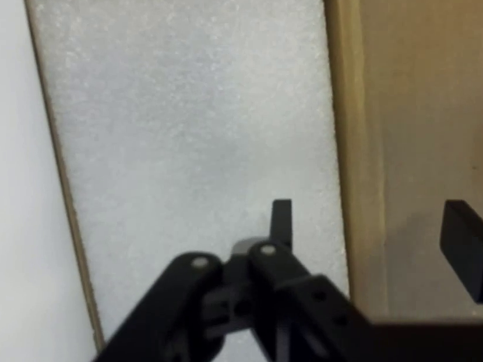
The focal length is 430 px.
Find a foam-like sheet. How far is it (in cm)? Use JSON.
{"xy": [183, 57], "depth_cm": 18.5}
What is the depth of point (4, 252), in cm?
20.9
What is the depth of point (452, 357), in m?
0.087
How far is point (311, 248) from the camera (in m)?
0.214
